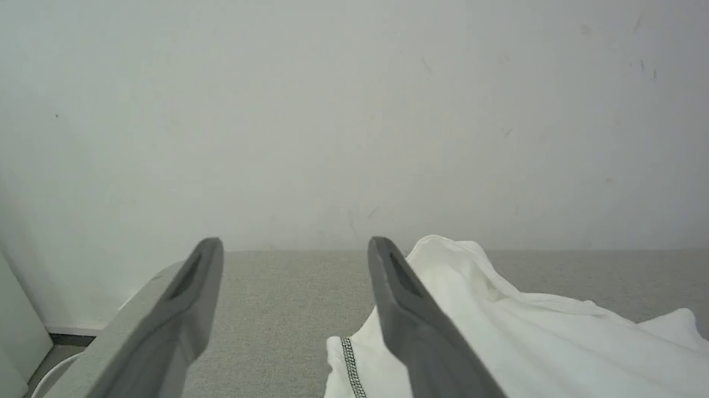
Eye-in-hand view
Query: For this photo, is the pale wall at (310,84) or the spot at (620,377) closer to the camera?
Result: spot at (620,377)
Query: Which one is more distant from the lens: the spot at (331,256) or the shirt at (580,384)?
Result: spot at (331,256)
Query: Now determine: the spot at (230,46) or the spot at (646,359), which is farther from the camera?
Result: spot at (230,46)
